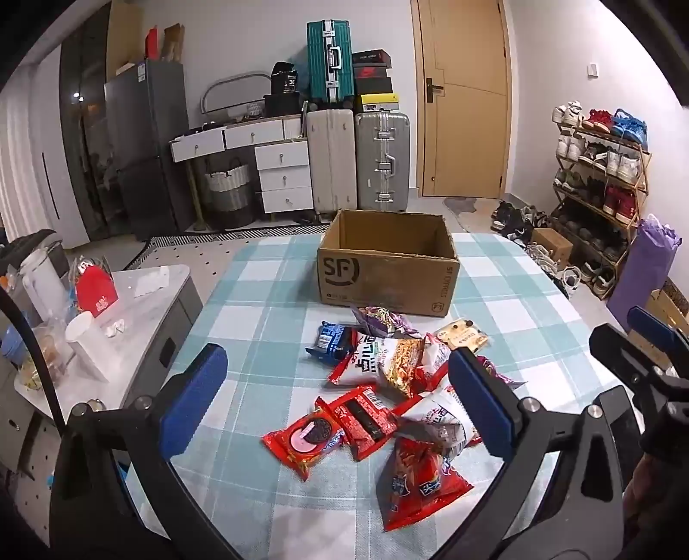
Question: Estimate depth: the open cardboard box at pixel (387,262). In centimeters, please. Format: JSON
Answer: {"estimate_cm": 41.1}

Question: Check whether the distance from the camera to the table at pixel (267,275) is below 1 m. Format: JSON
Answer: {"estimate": true}

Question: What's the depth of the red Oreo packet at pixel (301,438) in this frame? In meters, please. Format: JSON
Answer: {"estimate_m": 0.248}

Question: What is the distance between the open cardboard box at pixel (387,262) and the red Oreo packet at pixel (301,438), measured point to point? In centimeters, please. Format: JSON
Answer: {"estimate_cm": 28.2}

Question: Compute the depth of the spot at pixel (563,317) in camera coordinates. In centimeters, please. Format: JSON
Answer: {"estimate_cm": 38.8}

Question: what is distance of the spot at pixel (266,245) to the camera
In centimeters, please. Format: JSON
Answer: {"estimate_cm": 69.7}

